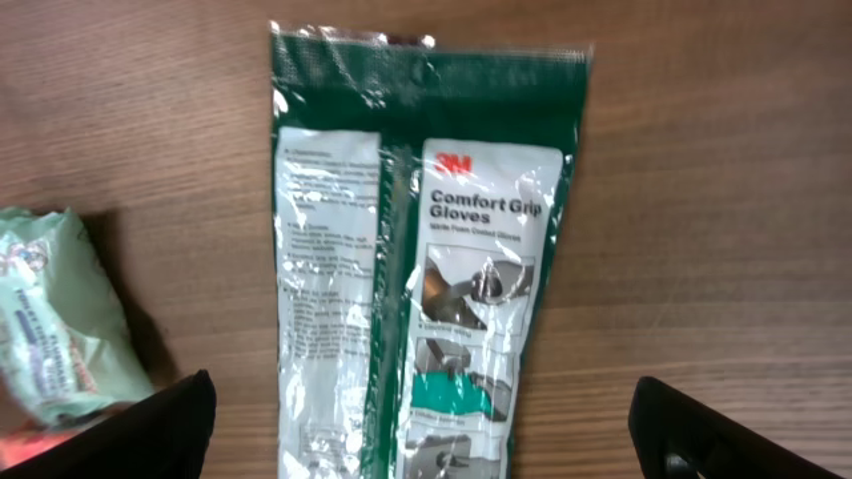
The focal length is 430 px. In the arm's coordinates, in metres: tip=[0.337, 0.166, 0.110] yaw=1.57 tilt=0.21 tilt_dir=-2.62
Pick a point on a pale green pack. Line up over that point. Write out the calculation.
Pale green pack: at (69, 363)
Going straight down, the gripper lands at: (447, 258)
Error right in the image ≈ -0.197 m
Error up in the image ≈ -0.064 m
Image right, in the arm's axes = (cos(yaw), sin(yaw)) = (cos(1.57), sin(1.57)) = (0.001, 1.000)
Image up, in the arm's axes = (-sin(yaw), cos(yaw)) = (-1.000, 0.001)
Move = error right × image right + error up × image up = -0.197 × (0.001, 1.000) + (-0.064) × (-1.000, 0.001) = (0.064, -0.197) m
Goal = tip + move = (0.337, 0.166) + (0.064, -0.197) = (0.401, -0.031) m
Distance to move = √(0.064² + (-0.197)²) = 0.207 m
Lined up before the move (within 0.02 m)? 0.207 ≥ 0.02, so no
